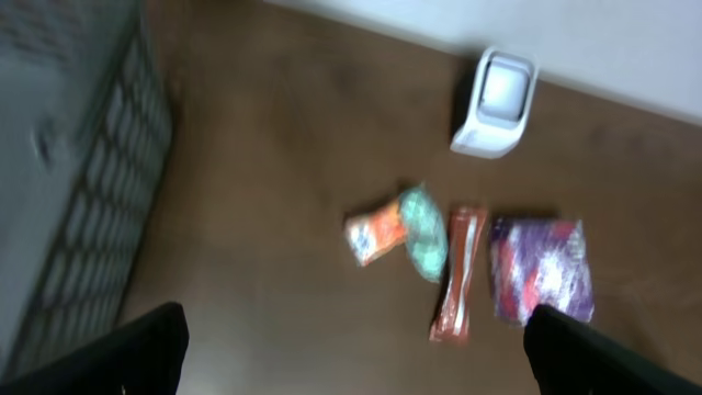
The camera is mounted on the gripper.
Query: Could you estimate how far the point at x=113, y=222 is from the camera? I need it in millimeters.
Result: 275
Query: Looking at this photo, what's the depth of the point at x=559, y=26? I need it in millimeters.
Result: 486
Query: Depth of the point at x=144, y=146 from the viewer? I need it in millimeters.
Result: 304
